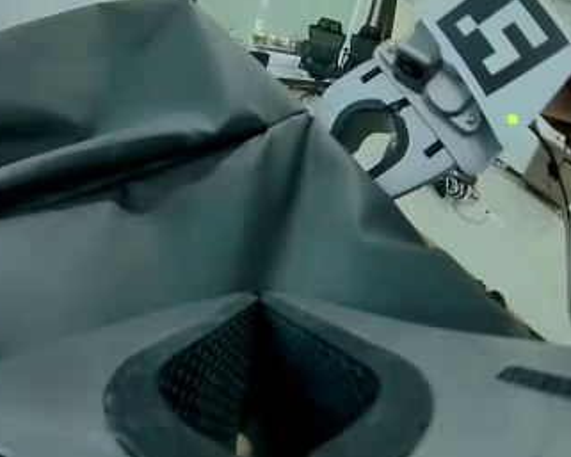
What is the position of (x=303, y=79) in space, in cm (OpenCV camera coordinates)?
(30.0, -216.0, 351.6)

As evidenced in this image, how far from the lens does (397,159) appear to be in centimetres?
17.3

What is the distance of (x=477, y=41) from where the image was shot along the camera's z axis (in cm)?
10.7

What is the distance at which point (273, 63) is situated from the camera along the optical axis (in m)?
3.083

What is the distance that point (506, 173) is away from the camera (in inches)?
138.62

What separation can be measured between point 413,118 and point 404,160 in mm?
29

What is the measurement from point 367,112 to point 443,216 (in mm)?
2310

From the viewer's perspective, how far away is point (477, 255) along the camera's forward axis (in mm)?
1860

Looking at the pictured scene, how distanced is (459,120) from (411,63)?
0.153 feet

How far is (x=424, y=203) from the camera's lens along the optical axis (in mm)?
2167

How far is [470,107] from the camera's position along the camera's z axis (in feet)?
0.462

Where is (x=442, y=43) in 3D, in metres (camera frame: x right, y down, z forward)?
(0.092, -0.098, 0.117)

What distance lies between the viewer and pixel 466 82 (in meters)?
0.119

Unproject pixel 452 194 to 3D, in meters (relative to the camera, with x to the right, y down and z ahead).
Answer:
(1.520, -0.246, 2.269)

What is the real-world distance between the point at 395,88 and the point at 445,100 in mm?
35

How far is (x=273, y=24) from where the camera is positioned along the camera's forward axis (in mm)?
2894
